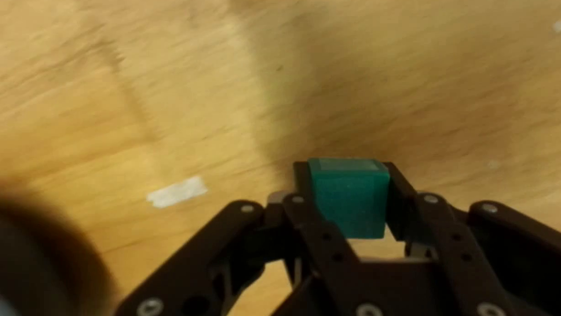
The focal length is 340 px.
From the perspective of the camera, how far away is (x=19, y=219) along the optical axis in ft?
0.805

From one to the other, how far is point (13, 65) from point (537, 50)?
0.925 feet

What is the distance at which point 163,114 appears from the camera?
0.198 m

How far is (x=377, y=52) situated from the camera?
0.557 ft

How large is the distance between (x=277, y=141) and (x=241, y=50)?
0.054 meters

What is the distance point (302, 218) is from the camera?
0.365 ft

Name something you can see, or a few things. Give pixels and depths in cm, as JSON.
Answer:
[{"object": "green block", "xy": [351, 205], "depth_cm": 14.6}, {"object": "small white strip", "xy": [177, 192], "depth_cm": 21.8}]

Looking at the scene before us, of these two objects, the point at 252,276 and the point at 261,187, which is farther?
the point at 261,187

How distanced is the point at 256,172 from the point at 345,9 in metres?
0.102

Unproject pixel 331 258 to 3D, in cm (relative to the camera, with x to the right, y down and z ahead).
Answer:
(1.4, 2.6, 8.8)

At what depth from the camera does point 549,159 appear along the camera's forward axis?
176 millimetres

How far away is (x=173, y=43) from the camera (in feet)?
0.597

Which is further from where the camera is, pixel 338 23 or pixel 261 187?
pixel 261 187

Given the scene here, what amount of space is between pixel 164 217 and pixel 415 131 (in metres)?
0.167

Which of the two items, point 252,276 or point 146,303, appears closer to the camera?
point 146,303

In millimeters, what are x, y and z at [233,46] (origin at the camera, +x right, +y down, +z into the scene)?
(-25, -59, 178)

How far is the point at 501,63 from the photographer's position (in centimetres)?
16.3

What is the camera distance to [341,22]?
167mm
